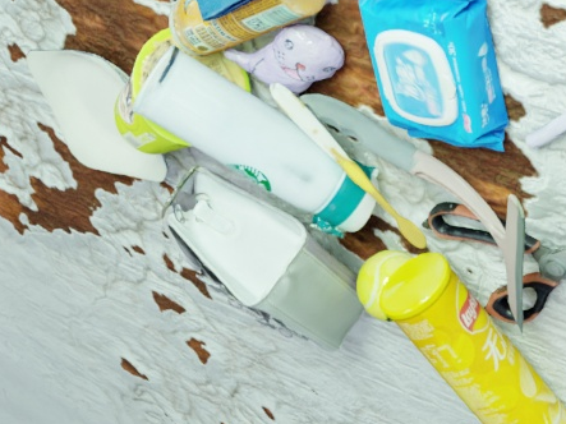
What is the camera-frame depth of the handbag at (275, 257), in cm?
110.1
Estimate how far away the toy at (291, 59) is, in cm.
99.2
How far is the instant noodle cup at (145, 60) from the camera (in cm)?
109.5
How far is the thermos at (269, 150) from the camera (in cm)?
101.3
